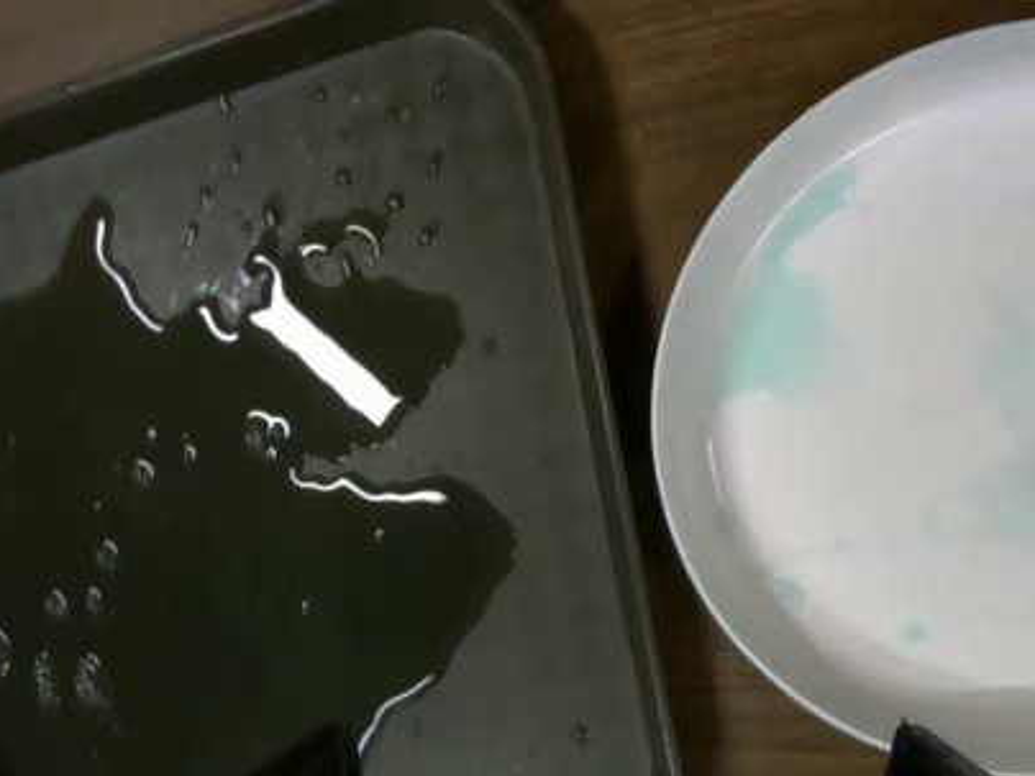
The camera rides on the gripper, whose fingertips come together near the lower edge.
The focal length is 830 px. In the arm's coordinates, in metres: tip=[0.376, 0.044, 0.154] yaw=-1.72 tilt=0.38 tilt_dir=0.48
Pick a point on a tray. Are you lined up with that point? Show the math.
Tray: at (342, 103)
Spot straight below the gripper: (746, 511)
Offset right in the picture: about -0.134 m
Offset up in the picture: about 0.126 m
Picture right, in the arm's axes = (cos(yaw), sin(yaw)) = (cos(-1.72), sin(-1.72)) = (-0.149, -0.989)
Picture up, in the arm's axes = (-sin(yaw), cos(yaw)) = (0.989, -0.149)
Move = offset right * picture right + offset up * picture up = -0.134 * (-0.149, -0.989) + 0.126 * (0.989, -0.149) = (0.145, 0.114) m
New position = tip + move = (0.376, 0.044) + (0.145, 0.114) = (0.521, 0.158) m
Distance to move = sqrt(0.145^2 + 0.114^2) = 0.184 m
Lined up (within 0.02 m)? 0.184 >= 0.02, so no
